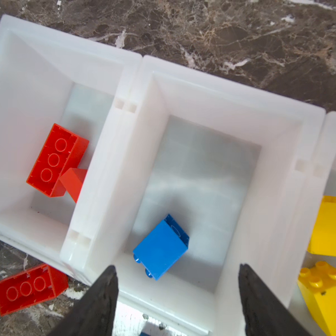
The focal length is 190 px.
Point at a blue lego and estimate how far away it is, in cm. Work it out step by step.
Position in the image: (161, 247)
Opposite edges: (148, 235), (176, 261)
Span in pixels = sqrt((176 - 148)^2 + (261 - 235)^2) = 38 px
Physical span ≈ 3.2 cm
Distance from the camera = focal length * physical span / span in pixels = 190 * 3.2 / 38 = 16.0 cm
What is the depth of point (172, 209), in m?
0.195
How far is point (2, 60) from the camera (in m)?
0.147
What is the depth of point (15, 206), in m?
0.198
